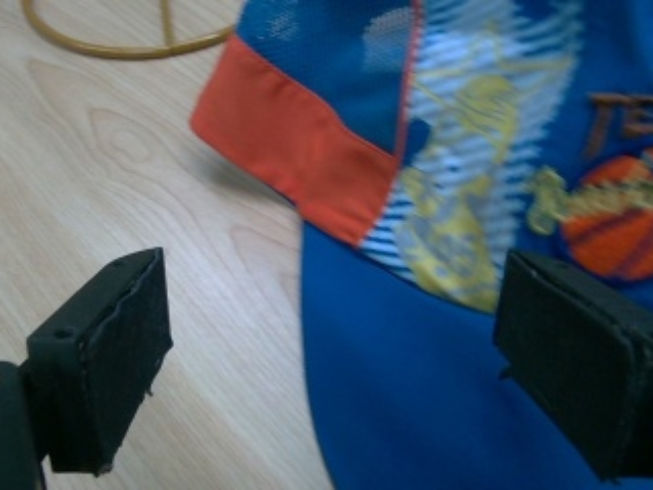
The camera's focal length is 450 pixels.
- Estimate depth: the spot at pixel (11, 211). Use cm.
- The spot at pixel (11, 211) sits about 16.6 centimeters away.
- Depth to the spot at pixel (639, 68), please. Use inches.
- Depth: 3.8 inches.
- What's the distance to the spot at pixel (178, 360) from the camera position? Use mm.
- Estimated at 140 millimeters.
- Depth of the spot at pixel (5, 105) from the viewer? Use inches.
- 7.8 inches, roughly.
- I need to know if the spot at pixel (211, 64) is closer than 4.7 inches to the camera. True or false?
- False
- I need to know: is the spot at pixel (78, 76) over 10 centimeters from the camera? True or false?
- True
